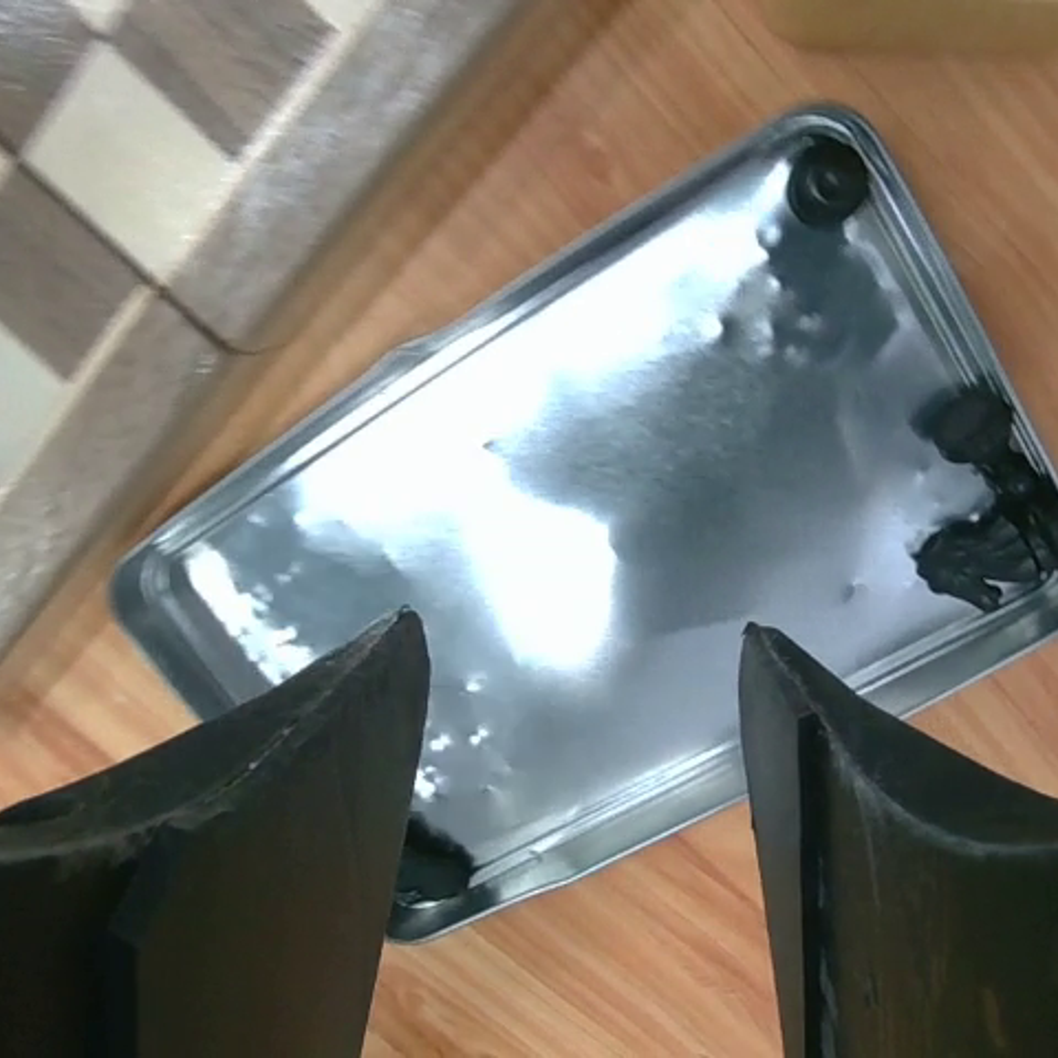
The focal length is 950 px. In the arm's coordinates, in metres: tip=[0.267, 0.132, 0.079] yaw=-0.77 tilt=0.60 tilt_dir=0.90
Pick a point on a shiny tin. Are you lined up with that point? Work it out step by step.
Shiny tin: at (618, 441)
Spot straight below the gripper: (612, 527)
Error right in the picture ≈ 0.002 m
Error up in the picture ≈ 0.020 m
Picture right, in the arm's axes = (cos(yaw), sin(yaw)) = (cos(-0.77), sin(-0.77)) = (0.718, -0.696)
Picture up, in the arm's axes = (-sin(yaw), cos(yaw)) = (0.696, 0.718)
Move = error right * picture right + error up * picture up = 0.002 * (0.718, -0.696) + 0.020 * (0.696, 0.718) = (0.015, 0.013) m
New position = tip + move = (0.267, 0.132) + (0.015, 0.013) = (0.282, 0.145) m
Distance to move = sqrt(0.015^2 + 0.013^2) = 0.01985 m
Lined up (within 0.02 m)? 0.01985 < 0.02, so yes
